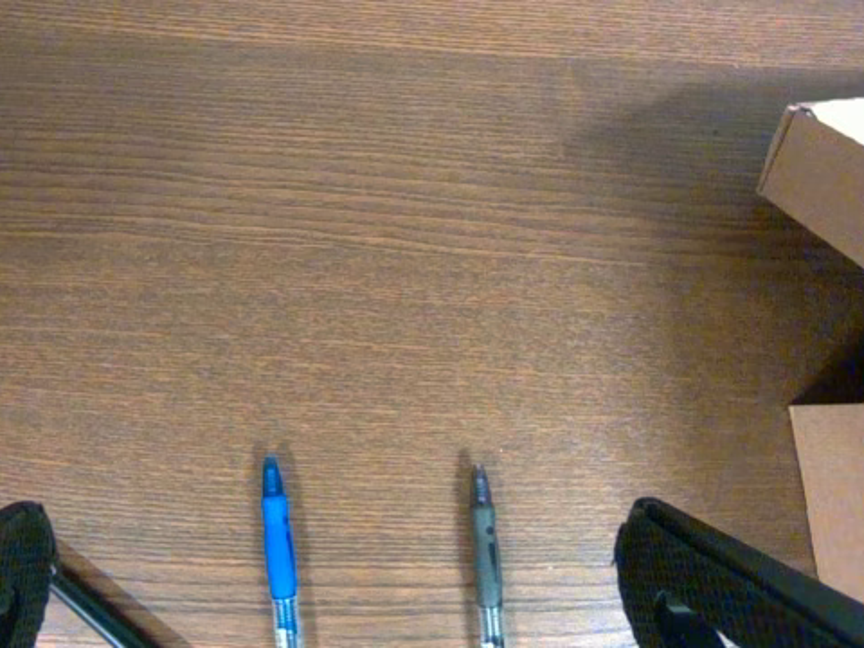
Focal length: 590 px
Would the blue pen seen at <278, 528> remain out ahead of the end effector after it moves 250 millimeters forward?
no
How far sideways must you move the gripper to be aligned with the blue pen seen at <278, 528>? Tell me briefly.
28 millimeters left, roughly.
